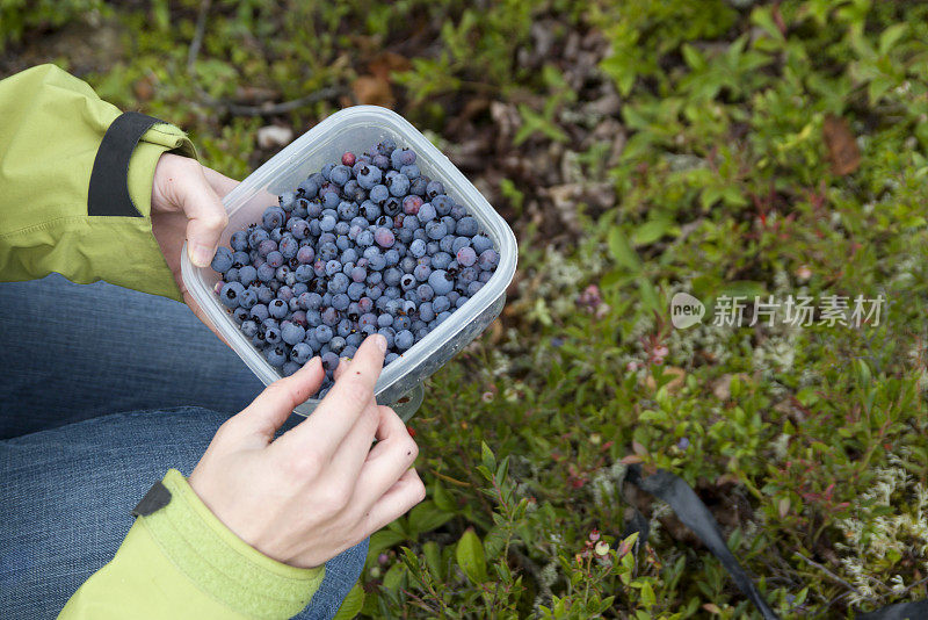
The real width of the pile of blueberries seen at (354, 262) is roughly 145mm.
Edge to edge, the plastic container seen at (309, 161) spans 168mm.
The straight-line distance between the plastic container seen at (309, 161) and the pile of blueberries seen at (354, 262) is 88mm.
